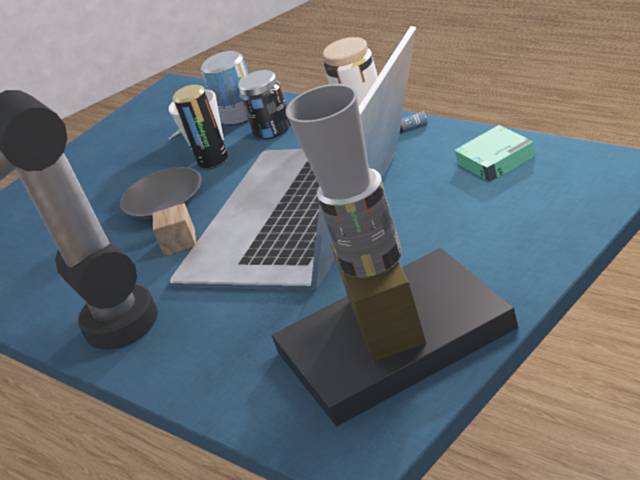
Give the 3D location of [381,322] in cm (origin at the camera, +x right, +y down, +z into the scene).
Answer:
(7.0, 9.4, 134.6)

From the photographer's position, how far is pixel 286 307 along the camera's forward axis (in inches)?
61.64

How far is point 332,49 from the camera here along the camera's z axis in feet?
6.15

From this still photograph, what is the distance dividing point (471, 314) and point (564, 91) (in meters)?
2.40

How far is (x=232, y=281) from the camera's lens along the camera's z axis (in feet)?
5.35

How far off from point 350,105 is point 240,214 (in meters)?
0.57

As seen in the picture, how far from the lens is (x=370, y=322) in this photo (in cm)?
134.3

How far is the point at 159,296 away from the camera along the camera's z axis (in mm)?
1671

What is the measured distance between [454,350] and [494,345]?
5.1 cm

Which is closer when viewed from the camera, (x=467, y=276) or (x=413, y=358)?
(x=413, y=358)

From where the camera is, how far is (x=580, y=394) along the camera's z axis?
256.4cm

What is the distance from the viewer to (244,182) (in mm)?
1850

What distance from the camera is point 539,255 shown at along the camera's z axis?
4.949 feet

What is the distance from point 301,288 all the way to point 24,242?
0.56 meters

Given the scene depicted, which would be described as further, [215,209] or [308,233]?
[215,209]

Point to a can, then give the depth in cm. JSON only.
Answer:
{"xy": [362, 230], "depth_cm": 131.3}

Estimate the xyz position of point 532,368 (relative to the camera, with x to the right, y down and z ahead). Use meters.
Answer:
(0.482, 0.291, 2.673)

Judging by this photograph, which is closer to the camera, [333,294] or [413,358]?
[413,358]
